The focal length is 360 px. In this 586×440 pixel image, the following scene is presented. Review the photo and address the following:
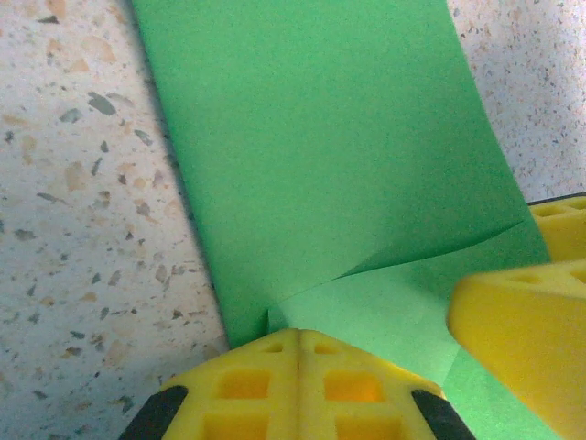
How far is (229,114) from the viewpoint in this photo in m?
0.080

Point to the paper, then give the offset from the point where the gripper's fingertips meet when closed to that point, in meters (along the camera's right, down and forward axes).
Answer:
(320, 156), offset (0.006, -0.051, 0.001)

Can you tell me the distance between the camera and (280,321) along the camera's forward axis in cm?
9.1

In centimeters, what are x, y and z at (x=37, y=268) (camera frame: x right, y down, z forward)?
(-4.7, 0.9, 6.5)

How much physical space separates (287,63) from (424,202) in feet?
0.197

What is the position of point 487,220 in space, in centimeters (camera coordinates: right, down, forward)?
(6.8, 0.0, 12.3)

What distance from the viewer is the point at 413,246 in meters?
0.111

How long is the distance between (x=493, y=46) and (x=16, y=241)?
0.165m

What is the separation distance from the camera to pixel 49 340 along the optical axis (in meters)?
0.066

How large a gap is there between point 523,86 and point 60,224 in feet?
0.580

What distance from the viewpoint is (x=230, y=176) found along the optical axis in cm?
8.2

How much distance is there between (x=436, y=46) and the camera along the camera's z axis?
113 millimetres

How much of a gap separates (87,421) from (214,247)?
42 millimetres

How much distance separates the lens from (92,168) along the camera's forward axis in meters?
0.068

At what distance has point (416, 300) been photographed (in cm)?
11.0

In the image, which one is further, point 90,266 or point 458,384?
point 458,384

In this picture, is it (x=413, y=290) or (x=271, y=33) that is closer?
(x=271, y=33)

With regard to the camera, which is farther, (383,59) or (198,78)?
(383,59)
